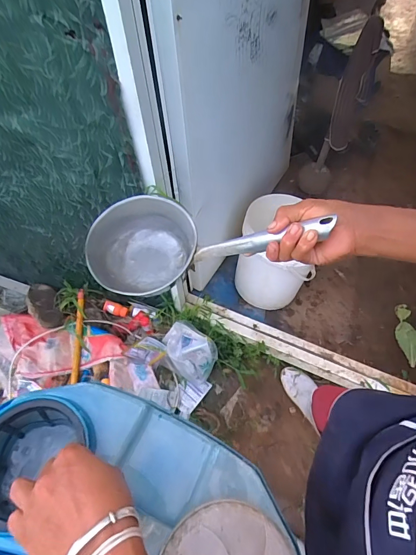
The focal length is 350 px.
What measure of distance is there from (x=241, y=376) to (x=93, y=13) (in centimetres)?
101.3

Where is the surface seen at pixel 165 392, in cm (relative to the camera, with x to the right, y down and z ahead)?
(-13.5, 37.1, 118.7)

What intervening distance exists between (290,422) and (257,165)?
1.200 m

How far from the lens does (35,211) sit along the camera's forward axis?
3.122 ft

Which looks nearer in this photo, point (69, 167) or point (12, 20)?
point (12, 20)

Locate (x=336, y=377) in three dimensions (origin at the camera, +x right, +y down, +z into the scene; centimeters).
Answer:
(41.8, 32.0, 114.2)

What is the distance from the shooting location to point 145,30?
22.34 inches

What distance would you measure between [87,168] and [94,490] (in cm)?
65.5

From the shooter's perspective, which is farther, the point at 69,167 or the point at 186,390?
the point at 186,390

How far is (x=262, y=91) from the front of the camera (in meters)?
1.244

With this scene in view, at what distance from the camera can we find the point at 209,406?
1220 mm

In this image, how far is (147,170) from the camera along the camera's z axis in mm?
755

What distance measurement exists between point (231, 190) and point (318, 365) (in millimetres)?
1074

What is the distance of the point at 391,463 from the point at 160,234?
1.484ft

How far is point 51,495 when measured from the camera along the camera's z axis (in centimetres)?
30.2

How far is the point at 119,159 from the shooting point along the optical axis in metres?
0.734

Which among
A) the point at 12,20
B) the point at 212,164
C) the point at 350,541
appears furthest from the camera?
the point at 212,164

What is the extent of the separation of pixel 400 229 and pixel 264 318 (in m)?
0.954

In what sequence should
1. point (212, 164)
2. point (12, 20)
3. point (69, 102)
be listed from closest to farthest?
point (12, 20)
point (69, 102)
point (212, 164)

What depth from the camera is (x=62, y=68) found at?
59.8cm

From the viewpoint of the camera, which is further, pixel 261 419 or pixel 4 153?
pixel 261 419

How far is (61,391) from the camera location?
1.436 feet

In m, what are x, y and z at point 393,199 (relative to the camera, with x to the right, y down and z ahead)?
(0.952, -0.403, 1.728)
